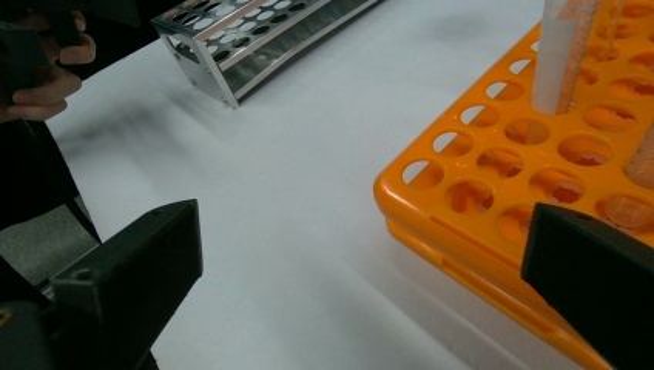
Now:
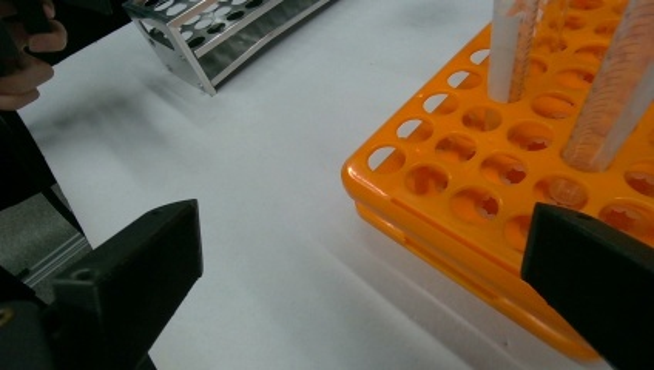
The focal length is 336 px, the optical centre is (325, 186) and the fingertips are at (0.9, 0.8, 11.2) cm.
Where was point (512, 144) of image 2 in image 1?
[565, 158]
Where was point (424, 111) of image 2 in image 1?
[462, 124]
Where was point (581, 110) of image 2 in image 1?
[651, 121]
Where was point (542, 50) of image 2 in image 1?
[589, 59]
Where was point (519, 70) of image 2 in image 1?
[567, 79]
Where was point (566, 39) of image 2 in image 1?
[617, 48]
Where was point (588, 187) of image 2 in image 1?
out of view
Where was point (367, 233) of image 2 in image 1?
[399, 253]
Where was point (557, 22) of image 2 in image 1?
[607, 30]
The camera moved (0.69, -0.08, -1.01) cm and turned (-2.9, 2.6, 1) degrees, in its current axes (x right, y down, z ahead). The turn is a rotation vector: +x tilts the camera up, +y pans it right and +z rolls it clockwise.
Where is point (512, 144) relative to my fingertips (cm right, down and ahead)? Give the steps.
Same point in image 1: (565, 158)
Lens distortion: small
With the camera's turn undone = (565, 158) rotated by (2.9, -2.6, -1) degrees = (543, 138)
Shift in x = 543 - 512 = 31 px
Pixels from centre = 543 - 325 = 218 px
Depth = (focal length * move right - pixels from centre * move ahead) / shift = (336 * 0.69 - 218 * (-1.01)) / 31 = (231.84 - (-220.18)) / 31 = 452.02 / 31 = 14.6 cm
Right of the camera = (x - centre x) * depth / focal length = (512 - 325) * 14.6 / 336 = 8.1 cm
Down from the camera = (y - centre y) * depth / focal length = (144 - 186) * 14.6 / 336 = -1.8 cm
Offset = (right, down, depth) - fingertips = (8.1, -1.8, 14.6) - (0.9, 0.8, 11.2) = (7.2, -2.6, 3.4) cm
Between the fingers? no
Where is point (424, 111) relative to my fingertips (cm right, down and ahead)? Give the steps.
Same point in image 1: (462, 124)
Lens distortion: small
With the camera's turn undone = (462, 124) rotated by (2.9, -2.6, -1) degrees = (445, 105)
Shift in x = 445 - 424 = 21 px
Pixels from centre = 445 - 325 = 120 px
Depth = (focal length * move right - pixels from centre * move ahead) / shift = (336 * 0.69 - 120 * (-1.01)) / 21 = (231.84 - (-121.2)) / 21 = 353.04 / 21 = 16.8 cm
Right of the camera = (x - centre x) * depth / focal length = (424 - 325) * 16.8 / 336 = 5.0 cm
Down from the camera = (y - centre y) * depth / focal length = (111 - 186) * 16.8 / 336 = -3.8 cm
Offset = (right, down, depth) - fingertips = (5.0, -3.8, 16.8) - (0.9, 0.8, 11.2) = (4.1, -4.6, 5.6) cm
Between the fingers? no
